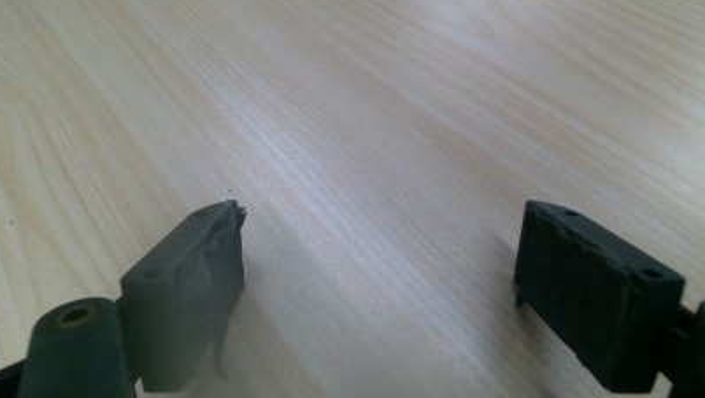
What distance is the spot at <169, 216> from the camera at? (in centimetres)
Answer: About 11.4 cm.
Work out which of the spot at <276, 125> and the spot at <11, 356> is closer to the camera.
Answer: The spot at <11, 356>.
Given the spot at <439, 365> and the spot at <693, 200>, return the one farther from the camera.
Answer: The spot at <693, 200>.
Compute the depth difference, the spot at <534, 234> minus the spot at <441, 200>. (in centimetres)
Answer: About -3.7 cm.
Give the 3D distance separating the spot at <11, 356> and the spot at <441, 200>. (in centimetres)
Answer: About 12.2 cm.
